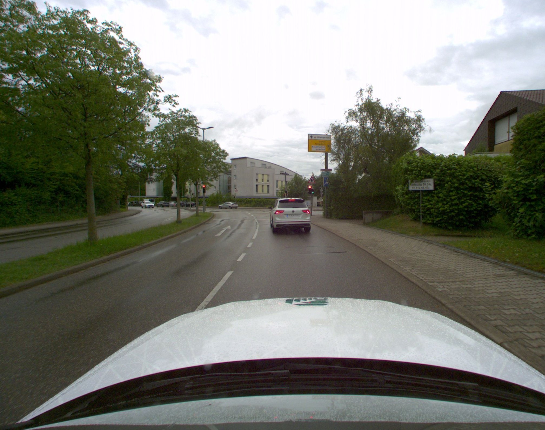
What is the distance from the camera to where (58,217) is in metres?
22.3

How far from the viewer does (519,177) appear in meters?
5.73

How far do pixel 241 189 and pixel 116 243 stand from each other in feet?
204

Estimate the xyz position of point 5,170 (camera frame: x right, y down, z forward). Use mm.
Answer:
(-16314, -2784, 18235)

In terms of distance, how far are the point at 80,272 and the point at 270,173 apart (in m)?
66.1

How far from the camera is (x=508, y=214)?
6.38 metres

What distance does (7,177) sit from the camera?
17.8 metres

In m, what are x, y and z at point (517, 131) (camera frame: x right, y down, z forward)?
(6.51, -2.18, 6.09)

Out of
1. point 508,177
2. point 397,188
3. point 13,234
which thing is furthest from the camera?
point 13,234

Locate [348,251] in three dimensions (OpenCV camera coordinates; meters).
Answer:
(2.25, 1.05, 7.46)

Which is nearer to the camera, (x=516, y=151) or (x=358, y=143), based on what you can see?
(x=516, y=151)

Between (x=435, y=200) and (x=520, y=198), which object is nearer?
(x=520, y=198)

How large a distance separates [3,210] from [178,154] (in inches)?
485

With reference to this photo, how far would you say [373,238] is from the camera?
30.8 feet

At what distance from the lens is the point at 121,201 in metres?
46.7

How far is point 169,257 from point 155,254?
0.80 m

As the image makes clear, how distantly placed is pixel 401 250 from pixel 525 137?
4157 millimetres

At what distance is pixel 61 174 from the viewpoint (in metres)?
24.1

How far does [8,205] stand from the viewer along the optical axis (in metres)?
18.1

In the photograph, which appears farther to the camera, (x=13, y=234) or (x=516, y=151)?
(x=13, y=234)

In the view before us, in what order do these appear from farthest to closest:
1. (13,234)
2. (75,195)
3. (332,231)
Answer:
(75,195) > (13,234) > (332,231)

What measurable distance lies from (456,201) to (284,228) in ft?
23.2

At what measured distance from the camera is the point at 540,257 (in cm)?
452
